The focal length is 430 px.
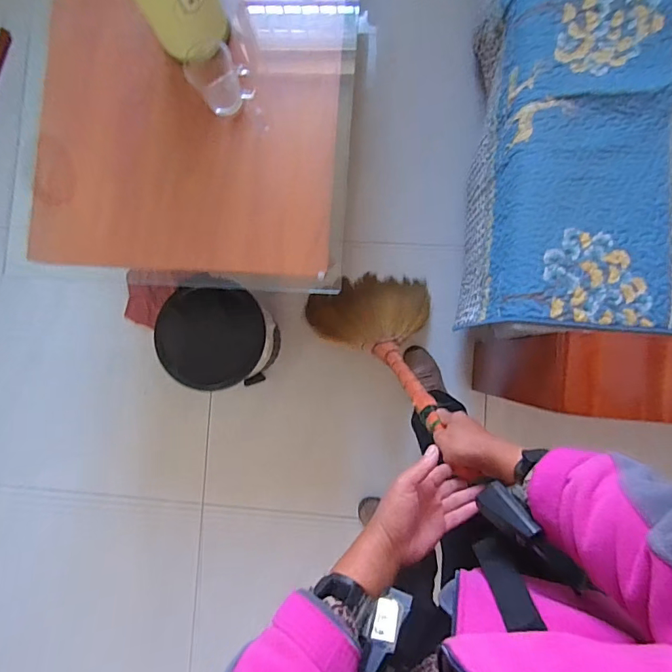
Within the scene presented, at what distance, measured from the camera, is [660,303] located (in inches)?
29.85

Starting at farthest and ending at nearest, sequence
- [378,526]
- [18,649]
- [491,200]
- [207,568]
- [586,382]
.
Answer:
[18,649], [207,568], [491,200], [586,382], [378,526]

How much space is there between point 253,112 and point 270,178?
137mm

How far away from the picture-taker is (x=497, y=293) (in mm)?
858

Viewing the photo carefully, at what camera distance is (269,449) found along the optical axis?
1.256 meters

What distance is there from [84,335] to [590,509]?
4.438 ft

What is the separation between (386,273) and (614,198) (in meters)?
0.577

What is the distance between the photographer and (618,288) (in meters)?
0.767

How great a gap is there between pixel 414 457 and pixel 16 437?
1.174 m

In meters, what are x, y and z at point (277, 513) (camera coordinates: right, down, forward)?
(-0.170, 0.513, 1.246)

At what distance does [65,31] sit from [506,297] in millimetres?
1011

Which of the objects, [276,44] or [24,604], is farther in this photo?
[24,604]

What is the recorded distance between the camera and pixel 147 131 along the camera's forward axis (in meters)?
0.821

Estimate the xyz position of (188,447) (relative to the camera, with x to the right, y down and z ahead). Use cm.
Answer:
(-42.3, 32.1, 123.6)

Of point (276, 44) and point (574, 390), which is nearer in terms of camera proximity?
point (574, 390)

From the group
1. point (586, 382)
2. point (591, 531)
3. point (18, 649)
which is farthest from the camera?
point (18, 649)

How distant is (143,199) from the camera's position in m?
0.815

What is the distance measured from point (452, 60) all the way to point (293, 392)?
1.050m

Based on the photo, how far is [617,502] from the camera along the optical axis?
0.330 meters

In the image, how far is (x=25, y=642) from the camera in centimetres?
136.2

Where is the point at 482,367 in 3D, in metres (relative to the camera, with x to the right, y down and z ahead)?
(0.396, 0.084, 1.164)

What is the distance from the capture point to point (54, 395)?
1303 mm
